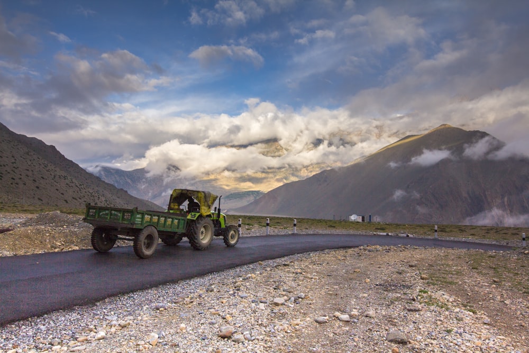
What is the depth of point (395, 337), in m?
5.438
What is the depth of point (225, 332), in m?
5.441
